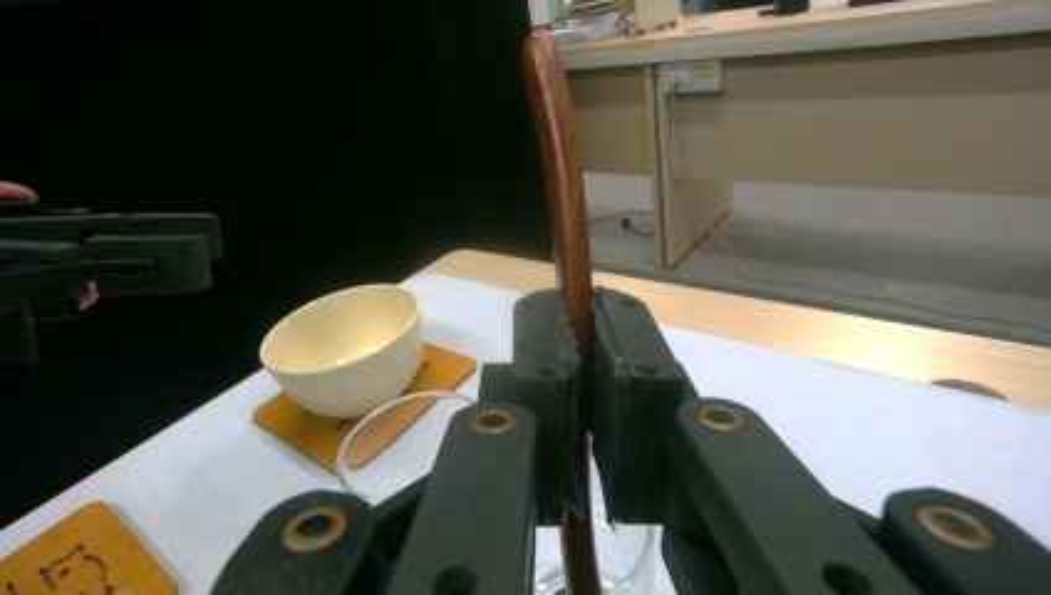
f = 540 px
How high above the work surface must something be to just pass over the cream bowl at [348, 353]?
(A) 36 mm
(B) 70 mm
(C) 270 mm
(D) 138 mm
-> (B)
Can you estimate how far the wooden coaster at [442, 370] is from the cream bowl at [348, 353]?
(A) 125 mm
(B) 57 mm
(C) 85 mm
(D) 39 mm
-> (C)
